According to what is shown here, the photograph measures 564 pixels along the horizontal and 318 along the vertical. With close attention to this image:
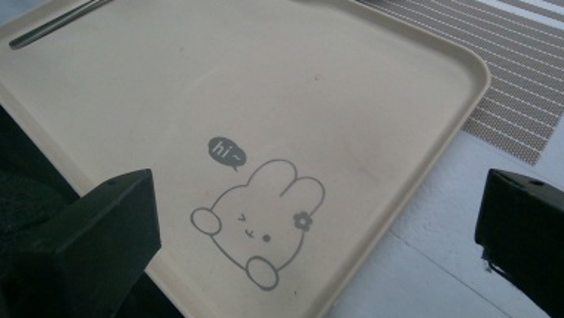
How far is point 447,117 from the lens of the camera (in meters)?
0.225

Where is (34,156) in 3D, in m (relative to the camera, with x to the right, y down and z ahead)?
(-0.231, -0.003, 0.301)

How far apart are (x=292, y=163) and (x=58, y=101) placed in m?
0.201

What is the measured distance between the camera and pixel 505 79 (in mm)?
246

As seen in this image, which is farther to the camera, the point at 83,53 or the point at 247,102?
the point at 83,53

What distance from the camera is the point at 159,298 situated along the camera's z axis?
177 millimetres

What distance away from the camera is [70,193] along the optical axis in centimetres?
23.1

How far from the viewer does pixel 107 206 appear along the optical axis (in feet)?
0.223

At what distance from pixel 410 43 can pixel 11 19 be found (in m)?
0.371

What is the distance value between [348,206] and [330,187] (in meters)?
0.017

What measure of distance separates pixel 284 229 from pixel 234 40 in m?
0.181

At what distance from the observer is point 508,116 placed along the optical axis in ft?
0.743

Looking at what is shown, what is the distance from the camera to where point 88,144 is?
0.235 meters

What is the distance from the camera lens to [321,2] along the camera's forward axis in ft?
0.996

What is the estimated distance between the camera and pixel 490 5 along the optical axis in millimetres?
296

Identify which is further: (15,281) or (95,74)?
(95,74)

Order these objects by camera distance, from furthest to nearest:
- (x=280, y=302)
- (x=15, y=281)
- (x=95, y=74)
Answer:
1. (x=95, y=74)
2. (x=280, y=302)
3. (x=15, y=281)

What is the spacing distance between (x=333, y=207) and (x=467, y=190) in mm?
85

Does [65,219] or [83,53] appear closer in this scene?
[65,219]

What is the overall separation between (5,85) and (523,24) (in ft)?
1.481

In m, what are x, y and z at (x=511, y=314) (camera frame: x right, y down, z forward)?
(0.117, 0.079, 0.161)

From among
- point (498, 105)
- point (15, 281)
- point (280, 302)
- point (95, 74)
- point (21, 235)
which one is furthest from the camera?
point (95, 74)

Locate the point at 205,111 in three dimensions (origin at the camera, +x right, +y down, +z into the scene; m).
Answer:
(-0.058, -0.036, 0.244)
